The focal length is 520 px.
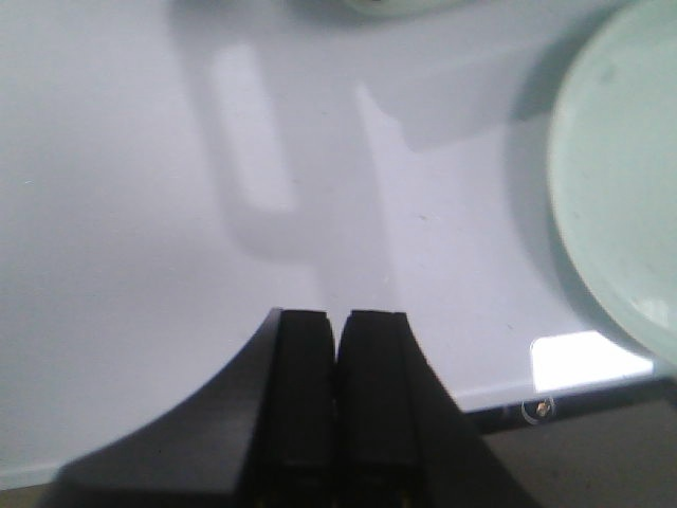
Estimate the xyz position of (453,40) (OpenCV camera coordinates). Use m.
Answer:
(0.061, -0.101, 0.278)

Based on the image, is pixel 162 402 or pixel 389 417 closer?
pixel 389 417

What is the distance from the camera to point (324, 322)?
0.11 meters

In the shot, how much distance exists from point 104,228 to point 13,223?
0.05 meters

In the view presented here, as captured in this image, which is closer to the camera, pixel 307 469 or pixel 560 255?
pixel 307 469

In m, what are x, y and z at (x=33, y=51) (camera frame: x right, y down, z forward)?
(-0.170, -0.099, 0.290)

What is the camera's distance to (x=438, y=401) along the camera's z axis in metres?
0.08

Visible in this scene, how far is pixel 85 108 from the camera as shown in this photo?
287mm

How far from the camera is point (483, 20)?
277mm

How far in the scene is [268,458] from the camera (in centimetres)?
7.1

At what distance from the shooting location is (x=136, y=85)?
28.6 cm

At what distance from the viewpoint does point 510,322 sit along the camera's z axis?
26.5cm

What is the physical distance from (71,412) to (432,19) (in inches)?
11.14

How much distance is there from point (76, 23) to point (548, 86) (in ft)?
0.85

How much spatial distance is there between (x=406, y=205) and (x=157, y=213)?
13.5 centimetres

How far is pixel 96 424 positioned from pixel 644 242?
29.5cm

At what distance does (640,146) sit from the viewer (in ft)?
0.86

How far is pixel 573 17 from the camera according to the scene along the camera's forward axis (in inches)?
10.75

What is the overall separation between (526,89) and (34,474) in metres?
0.33

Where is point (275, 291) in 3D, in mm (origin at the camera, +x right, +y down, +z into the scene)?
(-34, 32, 275)
